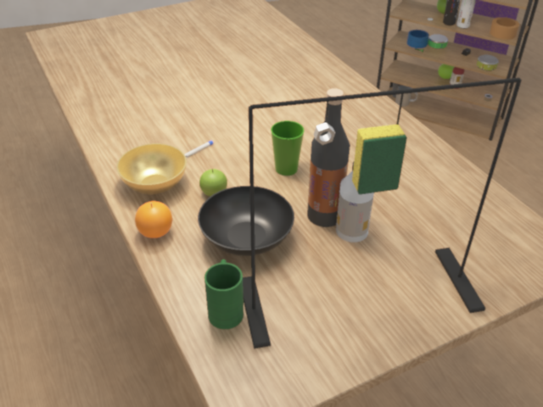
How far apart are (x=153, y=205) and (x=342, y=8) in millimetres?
2963

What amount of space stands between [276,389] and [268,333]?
10.6 centimetres

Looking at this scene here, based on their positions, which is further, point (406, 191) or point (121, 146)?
point (121, 146)

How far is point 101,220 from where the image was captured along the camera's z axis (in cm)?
233.1

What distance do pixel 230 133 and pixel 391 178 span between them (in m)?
0.704

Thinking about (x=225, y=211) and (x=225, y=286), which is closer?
(x=225, y=286)

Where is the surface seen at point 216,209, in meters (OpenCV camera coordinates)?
(-0.115, 0.012, 1.291)

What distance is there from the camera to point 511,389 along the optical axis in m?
1.787

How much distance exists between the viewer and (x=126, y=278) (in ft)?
6.907

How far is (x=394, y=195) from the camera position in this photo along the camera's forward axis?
137.5 centimetres

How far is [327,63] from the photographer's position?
6.052ft

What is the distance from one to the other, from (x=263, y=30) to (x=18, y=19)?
2.194 m

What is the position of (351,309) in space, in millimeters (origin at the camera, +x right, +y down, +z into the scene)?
(147, 194, 1126)

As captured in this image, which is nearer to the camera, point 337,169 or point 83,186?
point 337,169

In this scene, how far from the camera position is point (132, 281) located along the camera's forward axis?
2.097 metres

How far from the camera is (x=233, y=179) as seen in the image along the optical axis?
141.5 centimetres

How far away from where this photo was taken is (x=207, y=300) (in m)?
1.064
